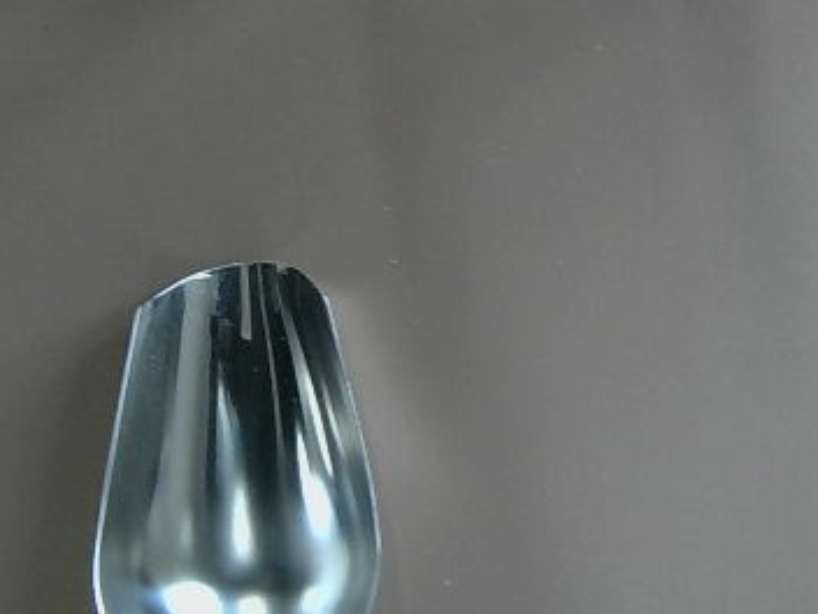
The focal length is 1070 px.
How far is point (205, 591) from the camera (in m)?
0.351
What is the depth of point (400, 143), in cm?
38.5
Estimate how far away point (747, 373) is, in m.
0.374
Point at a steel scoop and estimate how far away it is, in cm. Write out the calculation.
Pixel: (235, 545)
Edge pixels: (108, 472), (375, 510)
Apparent size = sqrt((375 - 108)^2 + (510 - 472)^2) = 270 px
Real size: about 9.3 cm
Distance = focal length * real size / apparent size = 1070 * 9.3 / 270 = 36.9 cm
